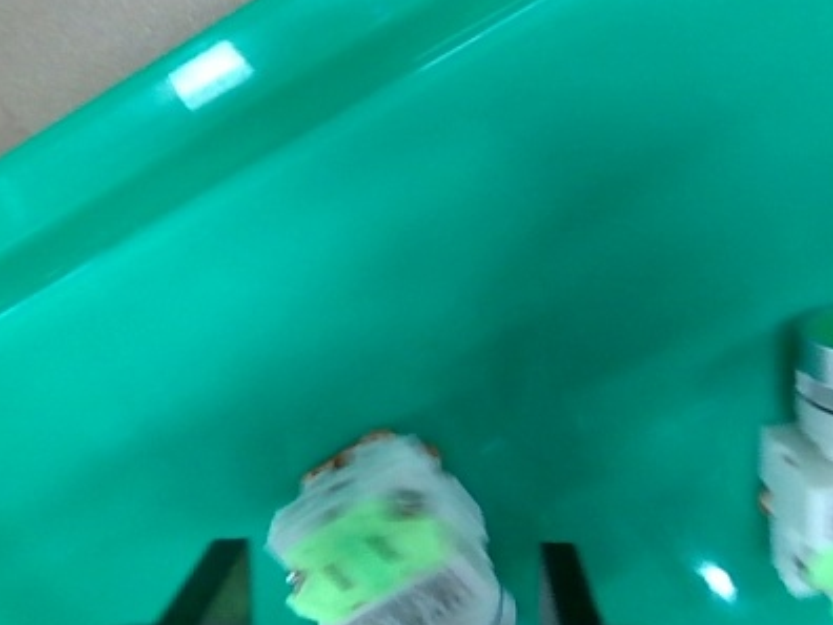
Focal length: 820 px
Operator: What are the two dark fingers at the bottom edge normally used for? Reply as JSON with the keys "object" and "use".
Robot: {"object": "gripper fingers", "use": "grasping and picking up things"}
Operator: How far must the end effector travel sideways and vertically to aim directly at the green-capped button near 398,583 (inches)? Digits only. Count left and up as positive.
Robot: +0.0, -0.1
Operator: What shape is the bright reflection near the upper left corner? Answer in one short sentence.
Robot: It is roughly a rectangle.
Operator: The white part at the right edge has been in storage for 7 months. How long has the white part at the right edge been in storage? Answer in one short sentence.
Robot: It has been in storage for 7 months.
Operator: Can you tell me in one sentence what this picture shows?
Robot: A close view of a glossy green surface with a raised edge, holding two white parts with lime green areas, with dark gripper fingers at the bottom.
